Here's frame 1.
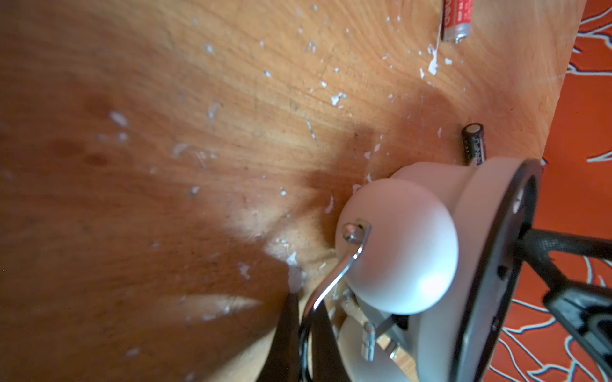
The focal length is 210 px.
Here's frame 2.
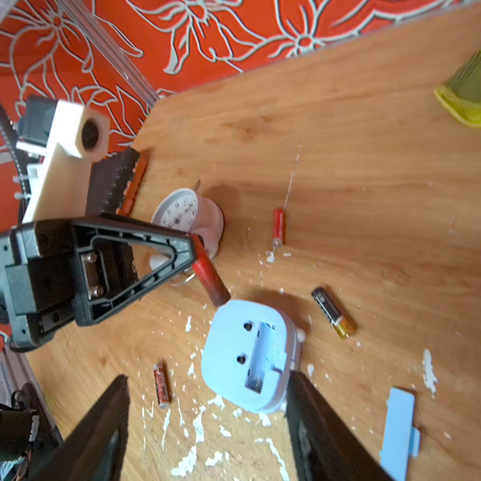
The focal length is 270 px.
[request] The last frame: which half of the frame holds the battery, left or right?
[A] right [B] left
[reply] B
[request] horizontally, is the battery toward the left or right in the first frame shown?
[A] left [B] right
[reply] B
